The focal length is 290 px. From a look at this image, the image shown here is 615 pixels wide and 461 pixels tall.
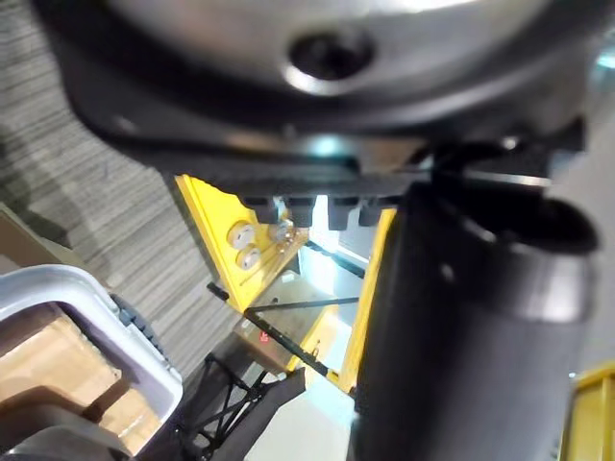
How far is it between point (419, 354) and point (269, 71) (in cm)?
5.5

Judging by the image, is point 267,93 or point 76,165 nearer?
point 267,93

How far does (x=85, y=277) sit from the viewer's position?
10.55 inches

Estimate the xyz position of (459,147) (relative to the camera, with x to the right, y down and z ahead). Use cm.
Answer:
(2.5, -1.8, 5.1)

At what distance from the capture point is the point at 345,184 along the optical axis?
70mm

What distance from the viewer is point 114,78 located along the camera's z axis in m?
0.043

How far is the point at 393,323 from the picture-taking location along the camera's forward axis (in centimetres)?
6.1

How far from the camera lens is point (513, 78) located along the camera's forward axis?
0.042 m

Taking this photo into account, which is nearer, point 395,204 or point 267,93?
point 267,93

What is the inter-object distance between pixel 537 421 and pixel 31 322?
34.1 cm

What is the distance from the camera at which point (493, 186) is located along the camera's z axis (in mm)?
52

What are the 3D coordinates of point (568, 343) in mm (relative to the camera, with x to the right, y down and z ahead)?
(39, 15, 46)

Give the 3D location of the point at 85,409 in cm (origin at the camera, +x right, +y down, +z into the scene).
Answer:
(-24.7, 16.9, 29.9)

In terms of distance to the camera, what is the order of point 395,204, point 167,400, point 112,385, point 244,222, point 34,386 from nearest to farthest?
point 395,204 < point 34,386 < point 112,385 < point 167,400 < point 244,222

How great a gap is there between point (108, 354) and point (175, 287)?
93.7cm

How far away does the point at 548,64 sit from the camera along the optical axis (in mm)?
40

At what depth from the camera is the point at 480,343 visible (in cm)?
4.7

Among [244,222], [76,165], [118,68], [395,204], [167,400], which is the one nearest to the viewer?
[118,68]

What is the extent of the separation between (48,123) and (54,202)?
7.19 inches

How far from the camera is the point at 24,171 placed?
0.609m

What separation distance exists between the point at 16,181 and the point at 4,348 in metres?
0.594

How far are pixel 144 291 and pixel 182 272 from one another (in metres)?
0.159

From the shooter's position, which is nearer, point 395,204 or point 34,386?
point 395,204
